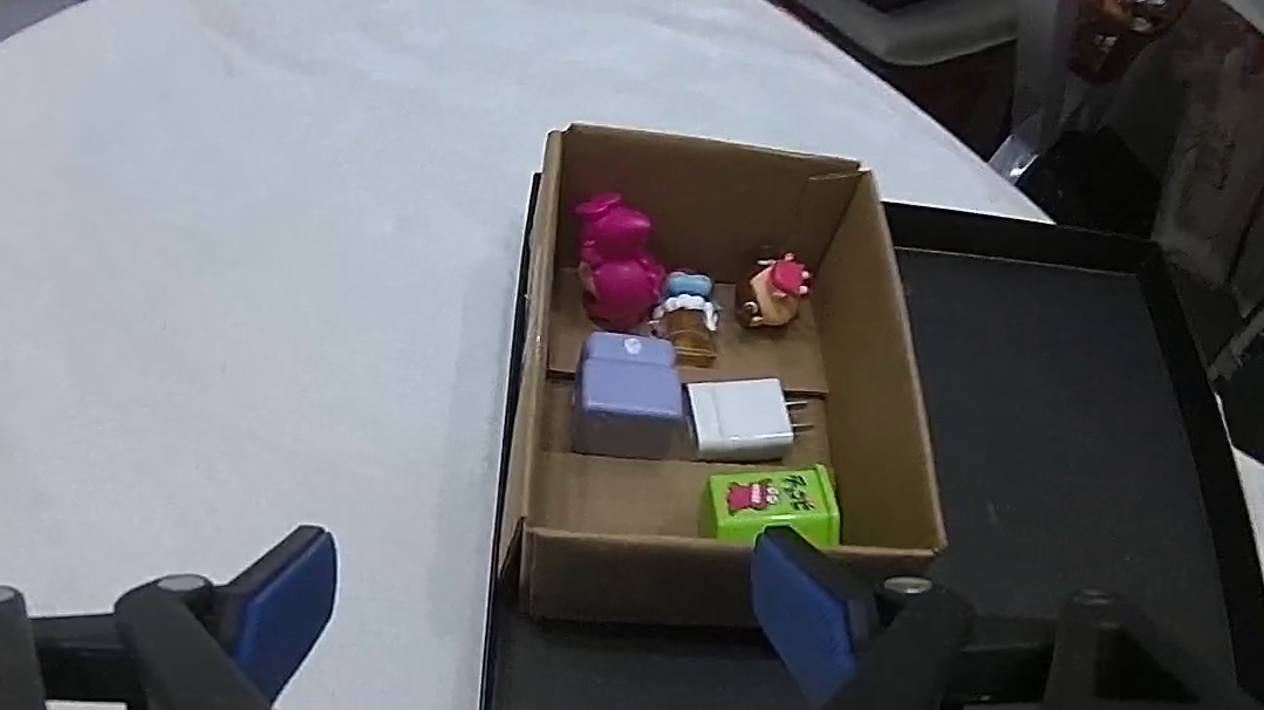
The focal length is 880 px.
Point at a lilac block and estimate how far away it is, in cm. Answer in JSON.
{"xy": [624, 374], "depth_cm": 36.3}
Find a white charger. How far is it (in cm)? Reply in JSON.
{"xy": [742, 422], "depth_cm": 37.9}
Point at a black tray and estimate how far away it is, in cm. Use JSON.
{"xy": [1080, 438], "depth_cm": 40.7}
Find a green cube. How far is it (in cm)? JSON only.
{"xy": [774, 496], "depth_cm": 32.2}
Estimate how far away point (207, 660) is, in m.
0.08
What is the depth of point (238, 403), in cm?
40.1
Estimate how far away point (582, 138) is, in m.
0.38
